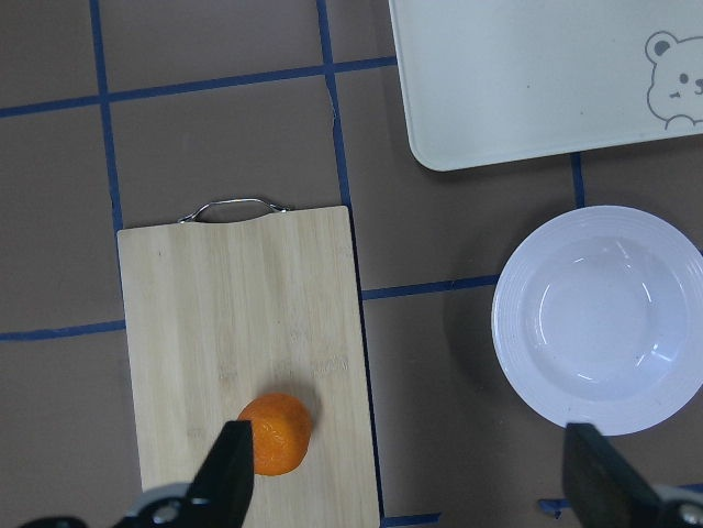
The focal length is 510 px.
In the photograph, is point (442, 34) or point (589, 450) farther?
point (442, 34)

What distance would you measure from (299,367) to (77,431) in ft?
0.800

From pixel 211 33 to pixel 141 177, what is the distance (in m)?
0.163

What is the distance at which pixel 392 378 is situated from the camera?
53.4 centimetres

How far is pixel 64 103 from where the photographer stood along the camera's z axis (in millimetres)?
525

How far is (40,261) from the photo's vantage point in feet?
1.747

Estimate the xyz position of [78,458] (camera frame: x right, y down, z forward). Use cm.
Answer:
(-29.5, 20.4, 53.6)

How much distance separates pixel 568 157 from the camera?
0.521m

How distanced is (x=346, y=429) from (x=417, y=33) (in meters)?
0.405

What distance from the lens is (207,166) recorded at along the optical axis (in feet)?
1.729

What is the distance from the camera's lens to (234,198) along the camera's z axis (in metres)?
0.527

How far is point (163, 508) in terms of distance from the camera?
102 mm

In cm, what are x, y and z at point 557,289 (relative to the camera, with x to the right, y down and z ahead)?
(19.8, 2.7, 51.7)

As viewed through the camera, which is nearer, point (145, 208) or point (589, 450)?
point (589, 450)

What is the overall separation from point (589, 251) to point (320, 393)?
306 millimetres

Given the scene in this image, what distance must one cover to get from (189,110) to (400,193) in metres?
0.231

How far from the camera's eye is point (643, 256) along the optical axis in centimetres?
51.1

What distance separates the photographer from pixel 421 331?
0.533 m

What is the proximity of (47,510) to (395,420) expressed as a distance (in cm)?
37.9

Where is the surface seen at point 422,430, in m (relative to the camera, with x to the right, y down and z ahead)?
(0.064, 0.175, 0.536)
